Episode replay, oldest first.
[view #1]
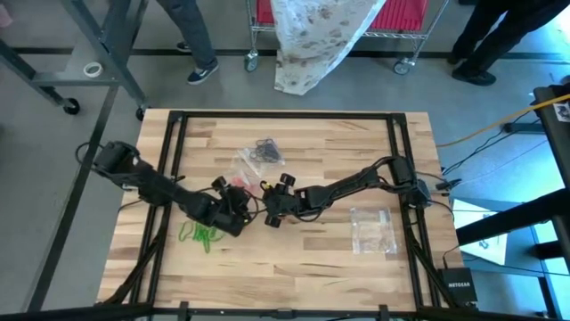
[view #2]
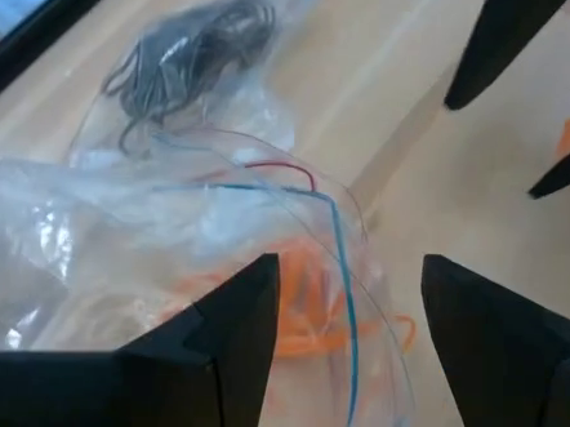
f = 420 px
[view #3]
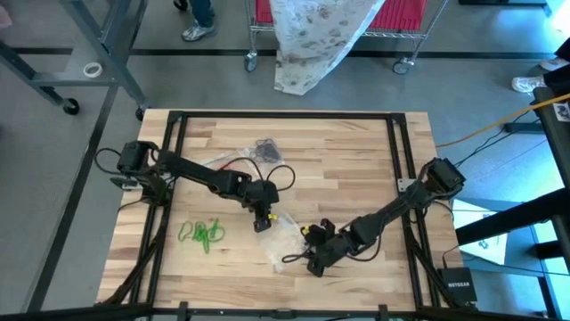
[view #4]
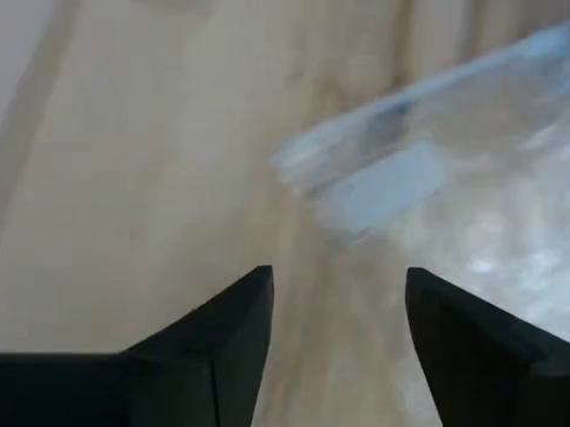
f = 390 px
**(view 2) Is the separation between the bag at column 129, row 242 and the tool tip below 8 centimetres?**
No

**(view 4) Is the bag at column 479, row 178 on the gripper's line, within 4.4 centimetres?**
No

